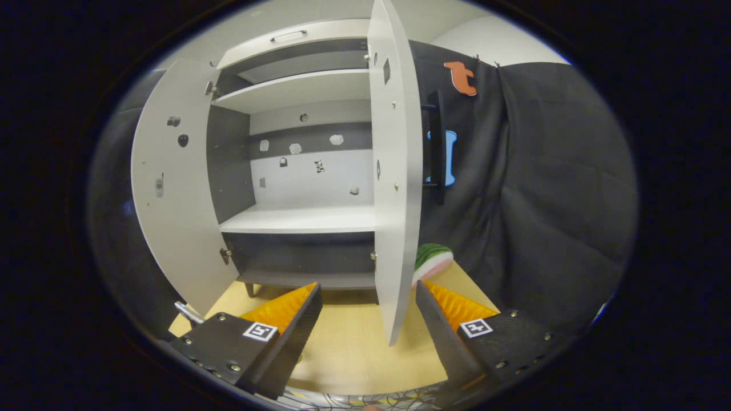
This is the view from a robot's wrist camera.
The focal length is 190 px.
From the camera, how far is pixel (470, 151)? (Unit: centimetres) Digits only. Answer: 76.2
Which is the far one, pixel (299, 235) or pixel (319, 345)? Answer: pixel (299, 235)
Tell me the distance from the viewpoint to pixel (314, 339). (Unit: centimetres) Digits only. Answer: 41.7
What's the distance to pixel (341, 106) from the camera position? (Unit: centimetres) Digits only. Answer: 59.3
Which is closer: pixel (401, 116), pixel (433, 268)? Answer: pixel (401, 116)
